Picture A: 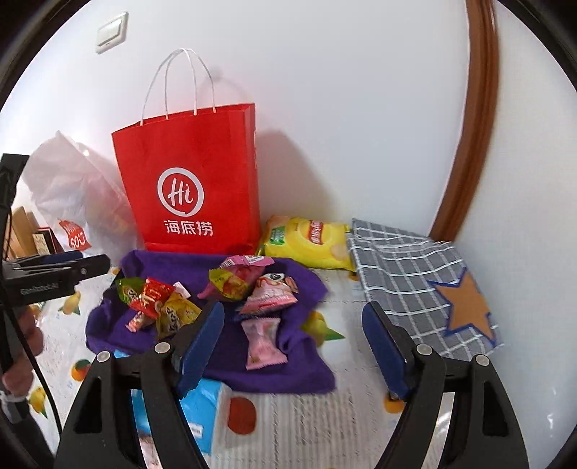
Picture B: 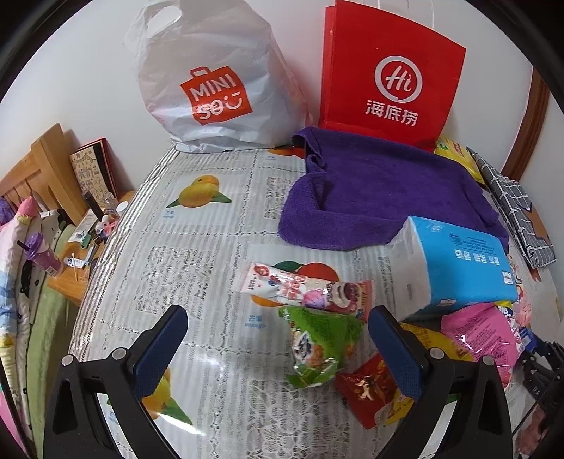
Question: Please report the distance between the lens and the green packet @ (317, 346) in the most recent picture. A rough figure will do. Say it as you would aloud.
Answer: Twelve centimetres

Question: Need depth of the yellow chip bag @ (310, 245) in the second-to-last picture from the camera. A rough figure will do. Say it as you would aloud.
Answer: Forty centimetres

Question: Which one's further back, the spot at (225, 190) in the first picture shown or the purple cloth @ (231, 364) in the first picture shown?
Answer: The spot at (225, 190) in the first picture shown

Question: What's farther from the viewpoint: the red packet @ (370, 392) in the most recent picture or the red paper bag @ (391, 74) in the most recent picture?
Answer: The red paper bag

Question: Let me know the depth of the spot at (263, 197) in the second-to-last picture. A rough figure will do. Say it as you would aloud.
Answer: Forty-five centimetres

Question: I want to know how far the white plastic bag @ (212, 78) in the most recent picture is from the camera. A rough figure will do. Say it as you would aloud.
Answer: Twenty-two centimetres

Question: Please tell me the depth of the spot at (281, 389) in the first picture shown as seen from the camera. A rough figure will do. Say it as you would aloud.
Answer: Twenty-three centimetres

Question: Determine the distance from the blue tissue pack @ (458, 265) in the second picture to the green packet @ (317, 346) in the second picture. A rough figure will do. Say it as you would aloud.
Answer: Fourteen centimetres

